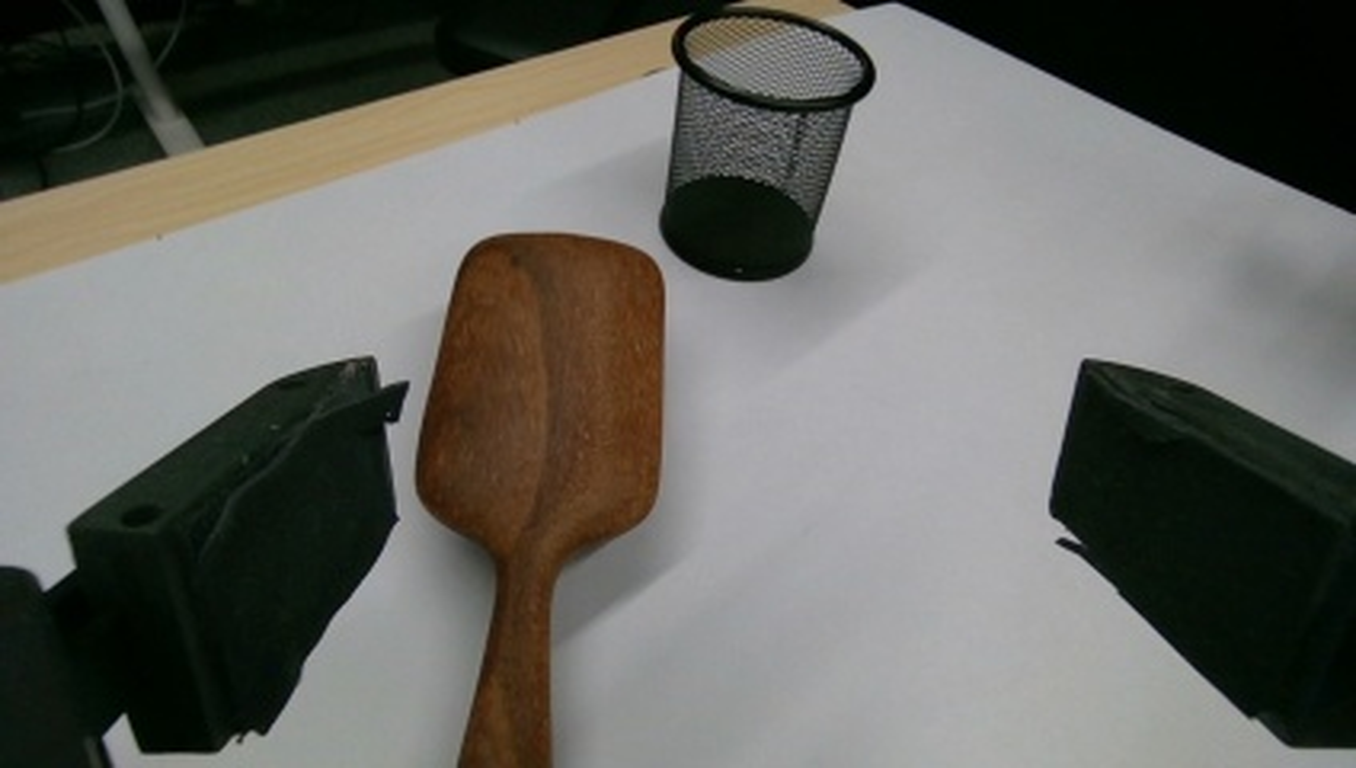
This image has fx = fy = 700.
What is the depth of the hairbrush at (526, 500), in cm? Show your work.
Actual size ≈ 7.5 cm
Endpoints: (423, 500), (654, 500)
Size in pixels = 654 - 423 = 231 px
Depth = focal length * actual size / size in pixels = 700 * 7.5 / 231 = 22.7 cm
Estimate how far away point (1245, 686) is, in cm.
6.8
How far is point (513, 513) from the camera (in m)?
0.219
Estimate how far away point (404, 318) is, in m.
0.314
